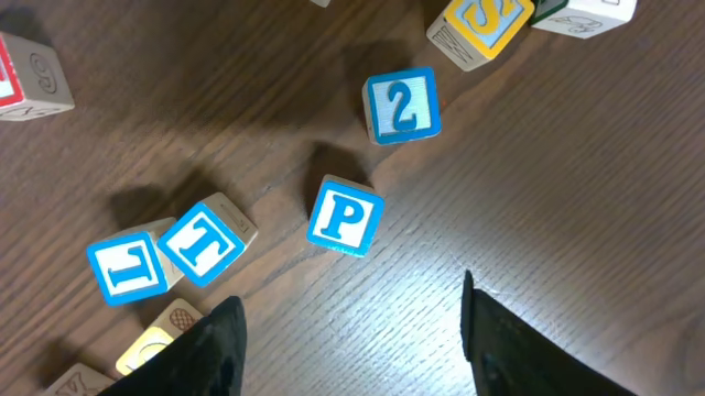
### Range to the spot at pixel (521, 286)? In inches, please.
About 8.0 inches

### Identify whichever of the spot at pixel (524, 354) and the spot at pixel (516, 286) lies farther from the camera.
The spot at pixel (516, 286)

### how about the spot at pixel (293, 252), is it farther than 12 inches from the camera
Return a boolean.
False

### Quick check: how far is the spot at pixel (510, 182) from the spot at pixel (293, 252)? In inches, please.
About 4.9 inches

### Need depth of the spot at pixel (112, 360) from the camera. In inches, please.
About 7.8 inches

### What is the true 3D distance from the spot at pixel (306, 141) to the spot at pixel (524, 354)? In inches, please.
About 5.6 inches

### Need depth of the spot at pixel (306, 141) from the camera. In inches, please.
About 7.3 inches

